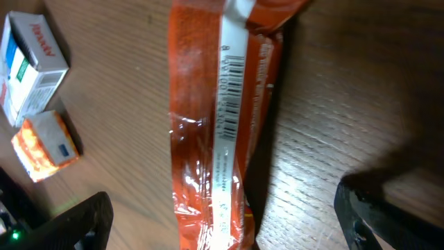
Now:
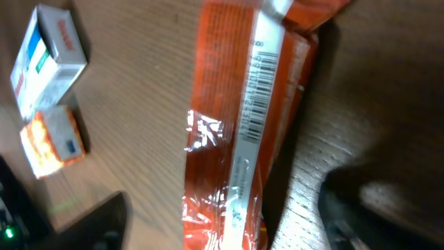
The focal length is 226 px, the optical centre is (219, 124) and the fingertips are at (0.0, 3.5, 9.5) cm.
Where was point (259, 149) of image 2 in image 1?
[236, 146]
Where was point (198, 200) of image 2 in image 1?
[186, 194]
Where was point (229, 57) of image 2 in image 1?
[199, 61]
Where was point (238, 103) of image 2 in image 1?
[212, 105]
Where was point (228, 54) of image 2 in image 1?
[198, 59]
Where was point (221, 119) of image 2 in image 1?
[199, 119]
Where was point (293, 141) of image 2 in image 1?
[270, 132]
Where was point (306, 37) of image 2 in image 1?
[270, 37]
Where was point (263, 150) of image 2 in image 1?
[239, 146]
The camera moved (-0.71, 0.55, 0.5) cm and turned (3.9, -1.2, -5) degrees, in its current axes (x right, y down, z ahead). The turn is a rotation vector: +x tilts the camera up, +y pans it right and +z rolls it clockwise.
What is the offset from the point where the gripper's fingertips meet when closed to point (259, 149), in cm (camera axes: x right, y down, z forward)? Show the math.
Match in image 1: (236, 146)
Lens distortion: small
With the camera's turn undone = (236, 146) rotated by (-3.9, 1.2, 5) degrees = (238, 163)
Parallax in x = 238 - 259 = -21 px
Pixels from centre = 238 - 219 = 19 px
Depth = (focal length * move right - pixels from centre * move ahead) / parallax = (226 * (-0.71) - 19 * 0.5) / (-21) = (-160.46 - 9.5) / (-21) = -169.96 / (-21) = 8.1 cm
Right of the camera = (x - centre x) * depth / focal length = (259 - 219) * 8.1 / 226 = 1.4 cm
Down from the camera = (y - centre y) * depth / focal length = (149 - 124) * 8.1 / 226 = 0.9 cm
From the fingertips = (right, down, depth) - fingertips = (1.4, 0.9, 8.1) - (0.0, 3.5, 9.5) = (1.4, -2.6, -1.4) cm
If I closed now, would that point be between the fingertips? no
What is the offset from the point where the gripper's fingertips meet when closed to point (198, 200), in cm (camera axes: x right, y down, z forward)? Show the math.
Match in image 1: (186, 194)
Lens distortion: small
With the camera's turn undone = (186, 194) rotated by (-3.9, 1.2, 5) degrees = (183, 208)
Parallax in x = 183 - 198 = -15 px
Pixels from centre = 183 - 219 = -36 px
Depth = (focal length * move right - pixels from centre * move ahead) / parallax = (226 * (-0.71) - (-36) * 0.5) / (-15) = (-160.46 - (-18)) / (-15) = -142.46 / (-15) = 9.5 cm
Right of the camera = (x - centre x) * depth / focal length = (198 - 219) * 9.5 / 226 = -0.9 cm
Down from the camera = (y - centre y) * depth / focal length = (200 - 124) * 9.5 / 226 = 3.2 cm
From the fingertips = (right, down, depth) - fingertips = (-0.9, 3.2, 9.5) - (0.0, 3.5, 9.5) = (-0.9, -0.3, 0.0) cm
If I closed now, would that point be between the fingertips? yes
